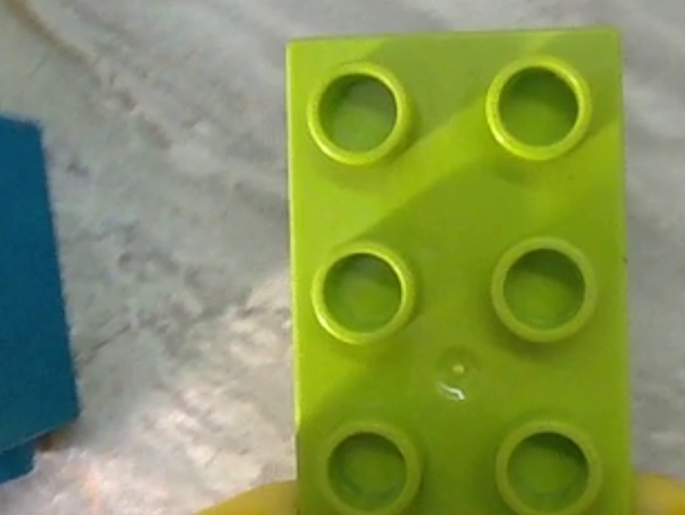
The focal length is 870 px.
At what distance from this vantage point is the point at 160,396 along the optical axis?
0.373ft

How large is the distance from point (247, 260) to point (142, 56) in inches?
1.15

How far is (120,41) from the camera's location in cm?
11.3

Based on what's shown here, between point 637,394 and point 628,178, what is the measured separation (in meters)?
0.025

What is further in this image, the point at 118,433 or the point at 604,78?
the point at 118,433

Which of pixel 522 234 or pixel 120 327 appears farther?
pixel 120 327

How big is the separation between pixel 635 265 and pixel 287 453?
1.90 inches

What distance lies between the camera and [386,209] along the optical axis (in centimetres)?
8.1

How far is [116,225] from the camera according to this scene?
114mm

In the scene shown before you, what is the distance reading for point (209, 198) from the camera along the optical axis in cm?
11.1

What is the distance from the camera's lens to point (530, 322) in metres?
0.079

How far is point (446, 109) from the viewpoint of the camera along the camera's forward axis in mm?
80

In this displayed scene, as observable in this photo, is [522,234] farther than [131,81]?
No

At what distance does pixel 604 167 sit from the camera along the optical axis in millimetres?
77

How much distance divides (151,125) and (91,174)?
1.0 centimetres

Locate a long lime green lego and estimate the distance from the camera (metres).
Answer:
[464, 358], 0.081 metres

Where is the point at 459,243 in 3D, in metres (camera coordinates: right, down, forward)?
(0.011, -0.001, 0.080)

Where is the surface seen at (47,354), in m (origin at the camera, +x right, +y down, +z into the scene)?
(-0.035, 0.011, 0.111)
